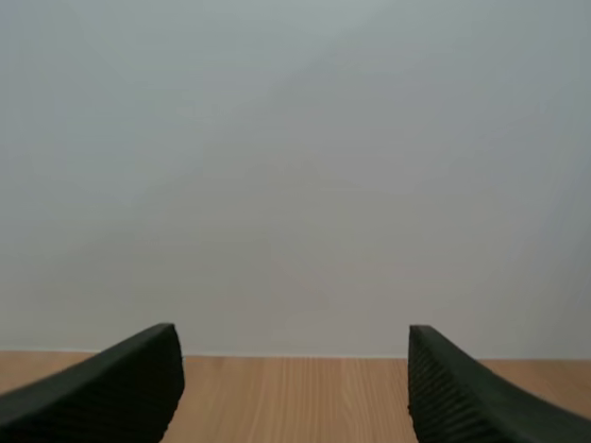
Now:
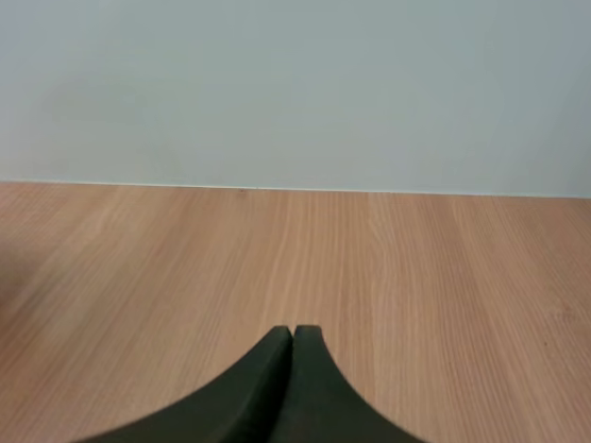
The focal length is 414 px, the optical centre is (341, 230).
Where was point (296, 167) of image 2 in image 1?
[272, 336]
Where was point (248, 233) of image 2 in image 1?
[222, 407]
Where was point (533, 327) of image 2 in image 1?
out of view
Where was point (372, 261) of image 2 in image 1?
[345, 437]
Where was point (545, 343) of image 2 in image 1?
out of view
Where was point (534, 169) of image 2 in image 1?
[492, 334]
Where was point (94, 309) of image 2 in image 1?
out of view
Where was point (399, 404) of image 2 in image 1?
out of view
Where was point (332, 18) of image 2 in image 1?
[306, 212]
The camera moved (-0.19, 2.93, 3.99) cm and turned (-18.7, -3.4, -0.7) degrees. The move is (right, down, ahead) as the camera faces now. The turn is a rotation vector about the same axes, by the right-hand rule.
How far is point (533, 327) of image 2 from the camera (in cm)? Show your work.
Match in image 1: out of view, so can't triangulate
Estimated depth ≈ 28.9 cm
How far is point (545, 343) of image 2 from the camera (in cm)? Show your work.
Match in image 1: out of view, so can't triangulate
Estimated depth ≈ 27.8 cm
